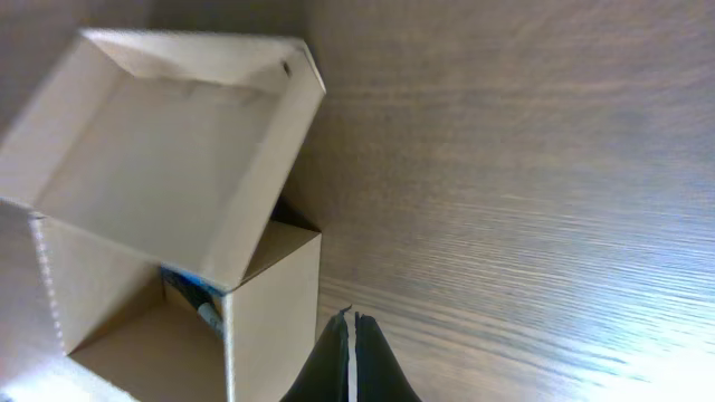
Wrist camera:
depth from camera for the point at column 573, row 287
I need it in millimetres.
219 mm

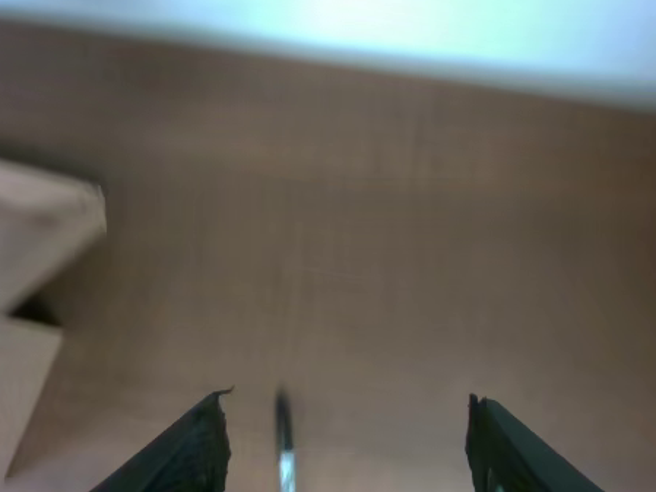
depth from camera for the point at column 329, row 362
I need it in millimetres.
463 mm

